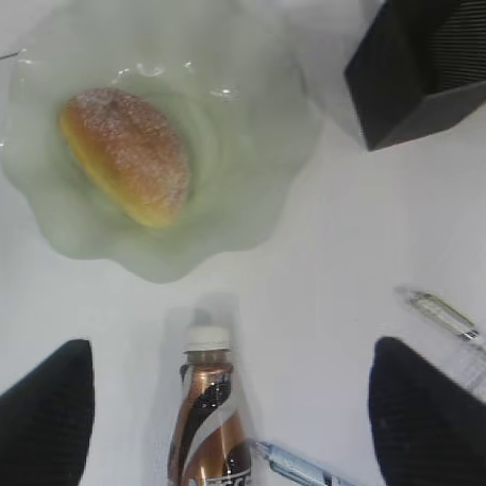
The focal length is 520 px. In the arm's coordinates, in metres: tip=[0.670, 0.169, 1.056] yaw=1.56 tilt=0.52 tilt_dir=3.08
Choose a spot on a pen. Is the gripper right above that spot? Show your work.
Pen: at (284, 463)
Where the gripper would land: (218, 336)
Gap right in the picture ≈ 0.049 m
Gap up in the picture ≈ -0.090 m
Picture right, in the arm's axes = (cos(yaw), sin(yaw)) = (cos(1.56), sin(1.56)) = (0.011, 1.000)
Picture up, in the arm's axes = (-sin(yaw), cos(yaw)) = (-1.000, 0.011)
Move = gap right × picture right + gap up × picture up = 0.049 × (0.011, 1.000) + (-0.090) × (-1.000, 0.011) = (0.091, 0.048) m
New position = tip + move = (0.670, 0.169) + (0.091, 0.048) = (0.761, 0.217) m
Length of the move = √(0.091² + 0.048²) = 0.103 m
Lined up (within 0.02 m)? 0.103 ≥ 0.02, so no
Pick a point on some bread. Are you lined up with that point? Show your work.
Bread: at (123, 143)
Where the gripper would land: (218, 336)
Gap right in the picture ≈ -0.064 m
Gap up in the picture ≈ 0.127 m
Picture right, in the arm's axes = (cos(yaw), sin(yaw)) = (cos(1.56), sin(1.56)) = (0.011, 1.000)
Picture up, in the arm's axes = (-sin(yaw), cos(yaw)) = (-1.000, 0.011)
Move = gap right × picture right + gap up × picture up = -0.064 × (0.011, 1.000) + 0.127 × (-1.000, 0.011) = (-0.128, -0.063) m
New position = tip + move = (0.670, 0.169) + (-0.128, -0.063) = (0.542, 0.106) m
Length of the move = √((-0.128)² + (-0.063)²) = 0.143 m
Lined up (within 0.02 m)? 0.143 ≥ 0.02, so no
